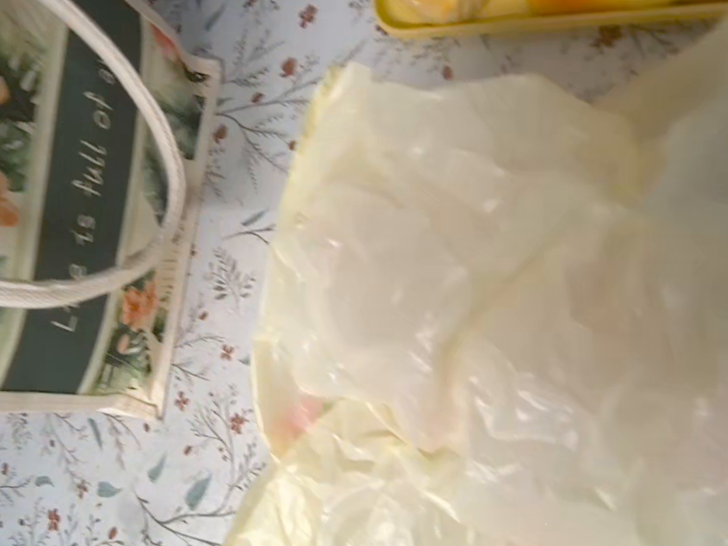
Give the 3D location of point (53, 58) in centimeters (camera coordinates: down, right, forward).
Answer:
(-12.5, -19.2, 30.4)

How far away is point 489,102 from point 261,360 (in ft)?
0.505

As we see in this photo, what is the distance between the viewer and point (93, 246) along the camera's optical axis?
12.76 inches

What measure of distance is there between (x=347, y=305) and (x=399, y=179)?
0.051 m

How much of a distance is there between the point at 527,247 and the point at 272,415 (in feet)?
0.493

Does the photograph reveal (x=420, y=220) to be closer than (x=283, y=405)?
Yes

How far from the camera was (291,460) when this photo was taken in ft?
0.829

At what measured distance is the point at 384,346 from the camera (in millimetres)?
209

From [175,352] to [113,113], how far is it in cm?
17.4

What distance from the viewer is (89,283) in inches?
11.90

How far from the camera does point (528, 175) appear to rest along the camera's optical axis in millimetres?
188

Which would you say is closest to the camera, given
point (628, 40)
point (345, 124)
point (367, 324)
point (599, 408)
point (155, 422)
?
point (599, 408)

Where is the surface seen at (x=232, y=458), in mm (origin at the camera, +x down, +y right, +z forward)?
(124, -94, 352)

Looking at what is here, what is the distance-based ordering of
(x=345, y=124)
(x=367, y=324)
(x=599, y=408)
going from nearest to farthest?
(x=599, y=408) < (x=367, y=324) < (x=345, y=124)

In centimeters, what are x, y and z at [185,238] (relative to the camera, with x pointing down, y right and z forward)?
(-2.6, -14.9, 41.5)

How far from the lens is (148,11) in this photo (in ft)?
1.280

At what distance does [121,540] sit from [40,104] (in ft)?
1.003

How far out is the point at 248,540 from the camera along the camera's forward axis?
0.807 ft

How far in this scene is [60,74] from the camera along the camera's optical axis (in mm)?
308

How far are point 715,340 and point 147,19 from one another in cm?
39.4

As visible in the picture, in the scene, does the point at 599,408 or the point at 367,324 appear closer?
the point at 599,408

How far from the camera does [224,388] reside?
37.0 centimetres

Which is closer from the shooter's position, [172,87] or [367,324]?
[367,324]
